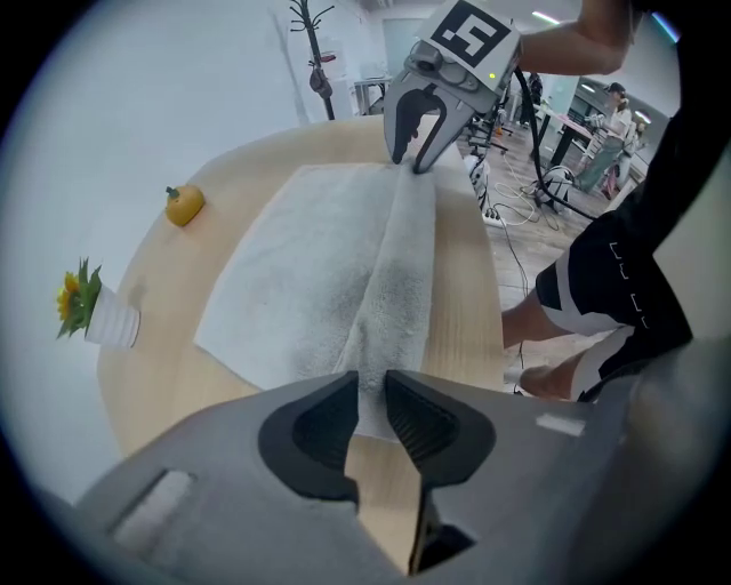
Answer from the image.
What distance separates the spot at (267, 194) from the camera in centimetres? Round it. Just the number.
Answer:
23
What distance separates the spot at (304, 299) from the camera in centimetres? Round it. Just the number.
Answer:
14
What distance separates the spot at (305, 194) from the camera in centimetres? Round it. Just the number.
Answer:
21
What distance separates the spot at (436, 145) from the camera in centimetres? Round it. Just the number.
Answer:
16
What distance separates the spot at (237, 154) from the camera in centimetres? Round it. Just the number.
Answer:
41
What distance separates the spot at (215, 207) from the camera in centimetres? Round it. Just the number.
Answer:
26
Say how far the spot at (436, 145) is from the spot at (267, 194). (Unit: centimetres) Round it. Just the number.
Answer:
25
distance from camera to the spot at (288, 311) in centimetres? Round it. Just the number.
Answer:
14
